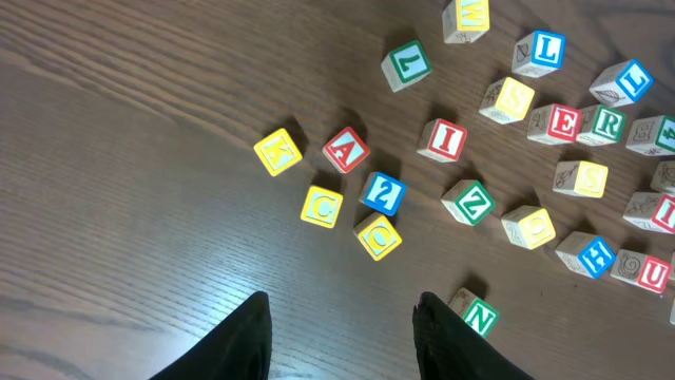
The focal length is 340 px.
Question: How far away along the pointing direction is the green-faced cube at <406, 68> from the gripper fingertips? A rough figure will do.
Answer: 0.24 meters

Question: my fingertips and the yellow block at <277, 152>, less than 0.4 meters apart?
Answer: Yes

Question: Aligning with the green-faced cube at <406, 68>. Lateral correction? Vertical correction? A rough figure will do.
Answer: Right 0.06 meters and up 0.04 meters

Question: Ignoring left-right and up-down, how far ahead of the fingers along the tool axis is the blue-framed block at <378, 205>? A rough figure will do.
Answer: 0.19 meters

